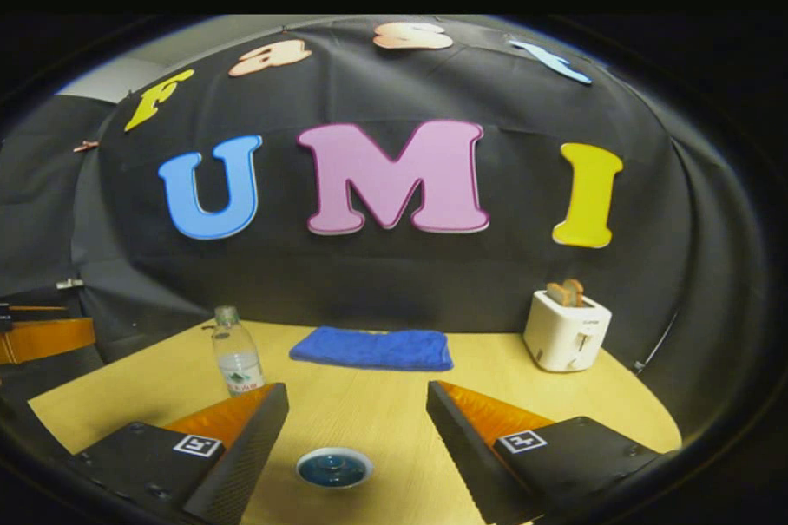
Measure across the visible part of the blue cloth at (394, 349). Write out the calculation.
Physical span ≈ 34.4 cm
Edges: (296, 346), (448, 351)
Span in the image = sqrt((448 - 296)^2 + (351 - 346)^2) = 152 px
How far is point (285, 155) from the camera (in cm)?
58.5
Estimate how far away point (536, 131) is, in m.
0.423
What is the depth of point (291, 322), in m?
0.763
